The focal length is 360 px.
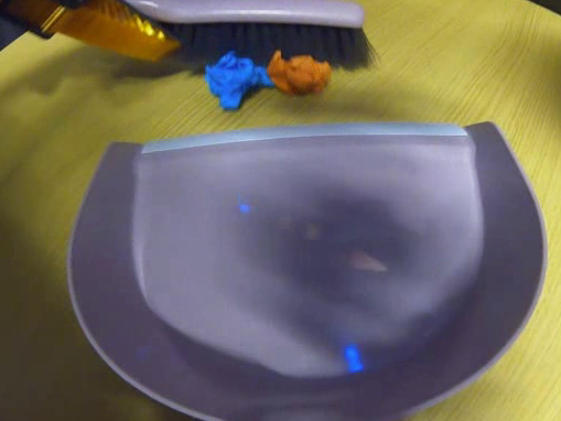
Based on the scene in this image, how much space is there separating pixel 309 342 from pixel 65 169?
0.205 meters

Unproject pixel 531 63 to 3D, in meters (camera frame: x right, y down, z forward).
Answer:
(0.205, -0.152, 0.218)

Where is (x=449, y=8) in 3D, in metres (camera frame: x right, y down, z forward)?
(0.158, -0.234, 0.264)

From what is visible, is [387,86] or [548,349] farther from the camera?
[387,86]

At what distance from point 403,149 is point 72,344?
0.211m

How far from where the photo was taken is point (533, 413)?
106 mm

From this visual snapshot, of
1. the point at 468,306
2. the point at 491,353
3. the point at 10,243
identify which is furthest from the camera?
the point at 10,243

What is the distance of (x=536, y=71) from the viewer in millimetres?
212

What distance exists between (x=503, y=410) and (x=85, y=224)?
218mm

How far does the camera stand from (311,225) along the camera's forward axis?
165 mm

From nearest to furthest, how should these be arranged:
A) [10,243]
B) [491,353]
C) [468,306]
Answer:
[491,353]
[468,306]
[10,243]

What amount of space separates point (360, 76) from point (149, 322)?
8.17 inches

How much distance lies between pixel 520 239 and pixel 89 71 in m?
0.358

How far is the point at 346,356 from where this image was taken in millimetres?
135

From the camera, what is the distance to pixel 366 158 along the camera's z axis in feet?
0.558

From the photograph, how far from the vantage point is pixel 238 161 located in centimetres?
17.8

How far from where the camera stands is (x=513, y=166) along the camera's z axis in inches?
5.26

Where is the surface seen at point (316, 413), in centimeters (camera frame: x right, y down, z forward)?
(1.2, 8.1, 10.5)

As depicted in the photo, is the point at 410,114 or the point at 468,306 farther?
the point at 410,114

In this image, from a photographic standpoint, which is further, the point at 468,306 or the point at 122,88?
the point at 122,88

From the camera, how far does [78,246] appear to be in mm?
141

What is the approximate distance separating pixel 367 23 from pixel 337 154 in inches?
6.83

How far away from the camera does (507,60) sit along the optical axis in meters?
0.220
